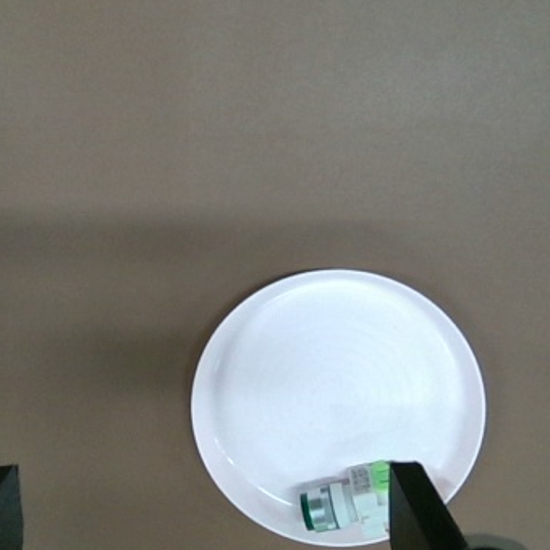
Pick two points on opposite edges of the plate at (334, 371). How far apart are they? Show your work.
Physical size ≈ 18.6 cm
Opposite edges: (214, 481), (459, 330)
Size in the image = √((459 − 214)² + (481 − 330)²) = 288 px
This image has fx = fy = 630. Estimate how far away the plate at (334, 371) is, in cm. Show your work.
Distance = focal length × physical size / size in the image = 630 × 18.6 / 288 = 40.7 cm
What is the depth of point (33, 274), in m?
0.419
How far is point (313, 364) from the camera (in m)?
0.406
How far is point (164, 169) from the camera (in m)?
0.402
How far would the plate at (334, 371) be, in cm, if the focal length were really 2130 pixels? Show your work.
Distance = focal length × physical size / size in the image = 2130 × 18.6 / 288 = 137.6 cm
